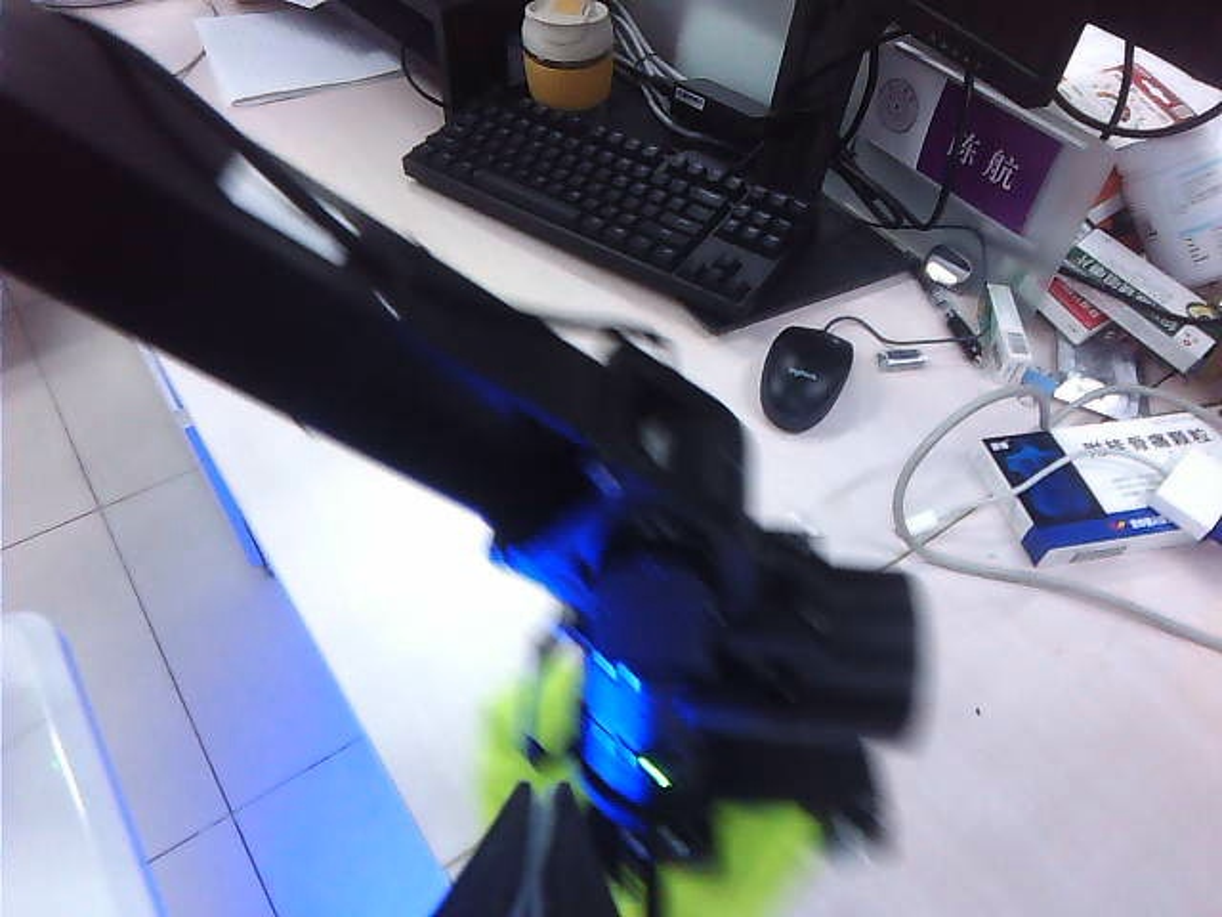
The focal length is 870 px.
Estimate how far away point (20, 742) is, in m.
0.457
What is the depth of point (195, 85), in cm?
91.9
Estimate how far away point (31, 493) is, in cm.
150.2
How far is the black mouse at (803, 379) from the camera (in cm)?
62.9
